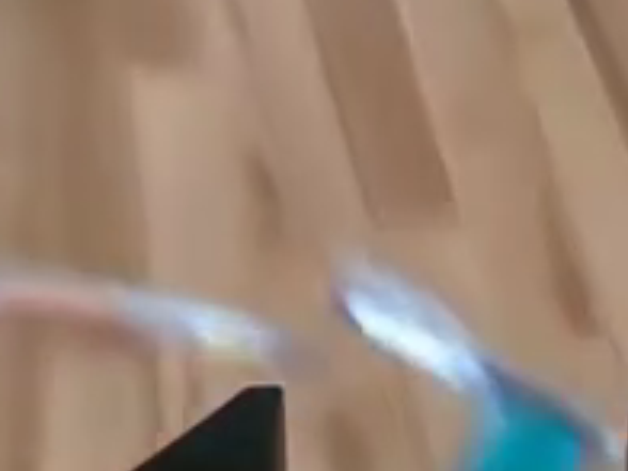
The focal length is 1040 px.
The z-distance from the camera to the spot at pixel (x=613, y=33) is 51.7 centimetres.
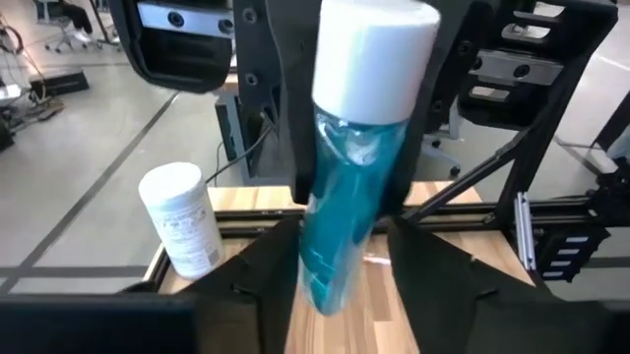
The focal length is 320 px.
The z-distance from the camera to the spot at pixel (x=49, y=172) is 245.9 centimetres.
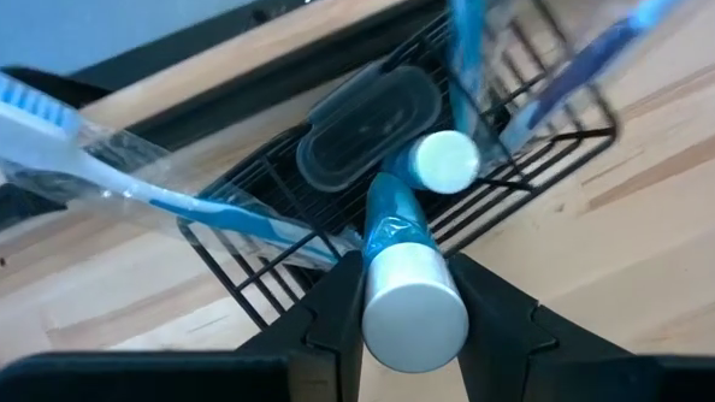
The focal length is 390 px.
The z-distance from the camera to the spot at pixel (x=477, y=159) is 14.0 centimetres.
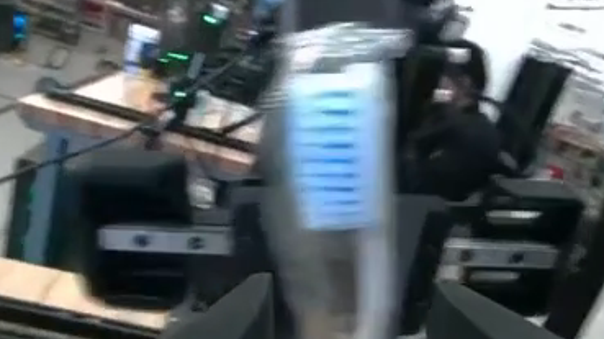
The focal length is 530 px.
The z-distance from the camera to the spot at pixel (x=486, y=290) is 22.0 centimetres.
